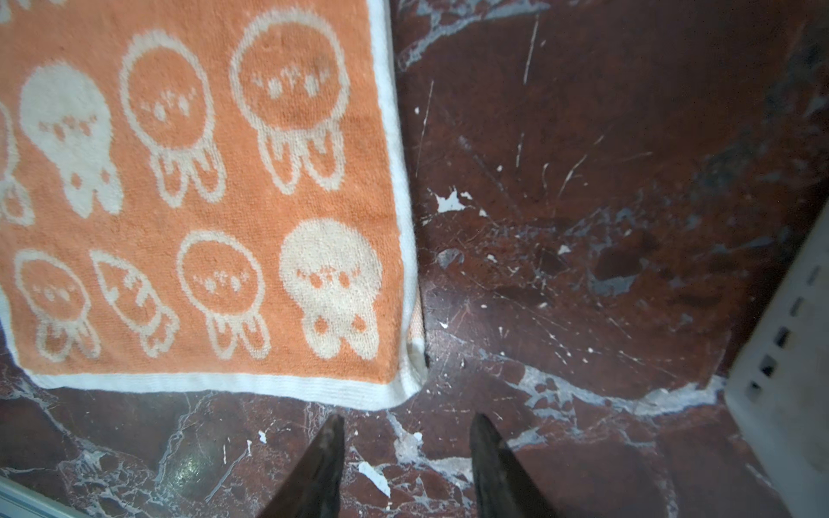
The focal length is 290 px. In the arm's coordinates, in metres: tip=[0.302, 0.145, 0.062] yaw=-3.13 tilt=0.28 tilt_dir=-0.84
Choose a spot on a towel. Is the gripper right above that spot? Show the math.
Towel: at (208, 234)
Spot straight below the gripper: (421, 340)
Gap right in the image ≈ -0.106 m
Gap up in the image ≈ 0.048 m
Image right, in the arm's axes = (cos(yaw), sin(yaw)) = (cos(-3.13), sin(-3.13)) = (-1.000, -0.012)
Image up, in the arm's axes = (-sin(yaw), cos(yaw)) = (0.012, -1.000)
Move = gap right × image right + gap up × image up = -0.106 × (-1.000, -0.012) + 0.048 × (0.012, -1.000) = (0.107, -0.047) m
New position = tip + move = (0.302, 0.145) + (0.107, -0.047) = (0.409, 0.098) m
Length of the move = √(0.107² + (-0.047)²) = 0.117 m
Lined up (within 0.02 m)? 0.117 ≥ 0.02, so no
